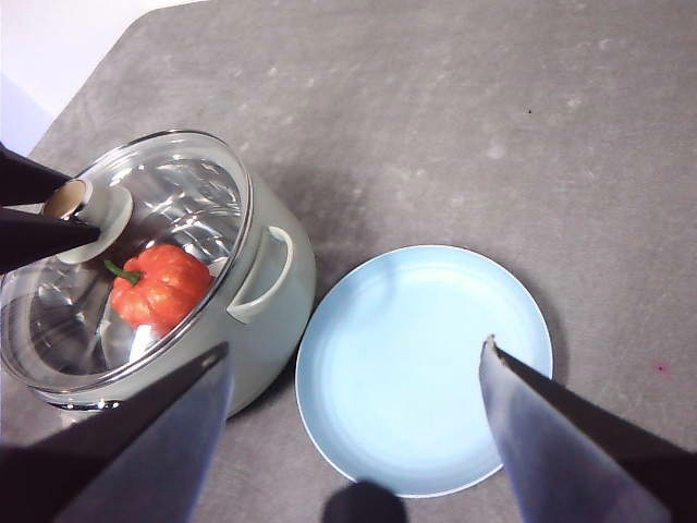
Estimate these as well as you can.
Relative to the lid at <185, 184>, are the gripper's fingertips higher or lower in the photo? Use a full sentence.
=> In the photo, the gripper's fingertips appear lower than the lid at <185, 184>.
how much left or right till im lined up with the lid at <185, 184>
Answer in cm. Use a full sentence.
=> In the left-right direction, the lid at <185, 184> is displaced from the claw by 15.9 cm to the left.
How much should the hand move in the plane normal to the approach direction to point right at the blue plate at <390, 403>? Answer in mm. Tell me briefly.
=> You'd move 27 mm to the right and 173 mm down.
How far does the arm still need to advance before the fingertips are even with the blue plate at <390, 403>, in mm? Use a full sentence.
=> In the pointing direction, the distance still to close between the jaws and the blue plate at <390, 403> is 204 mm.
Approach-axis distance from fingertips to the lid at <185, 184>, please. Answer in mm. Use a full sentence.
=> Along the tool axis, the lid at <185, 184> sits beyond the tool tip by 339 mm.
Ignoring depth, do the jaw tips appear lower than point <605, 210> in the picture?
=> Yes.
